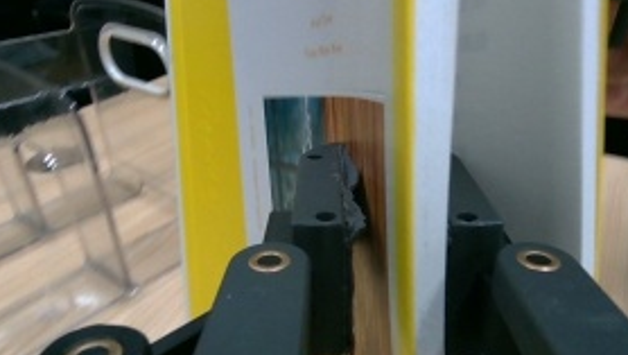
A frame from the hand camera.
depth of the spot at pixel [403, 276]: 8.2 centimeters
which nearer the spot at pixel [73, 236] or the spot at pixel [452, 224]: The spot at pixel [452, 224]
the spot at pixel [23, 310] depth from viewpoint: 28.9 centimeters
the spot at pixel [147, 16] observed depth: 33.8 centimeters
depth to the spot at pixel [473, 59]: 11.8 centimeters
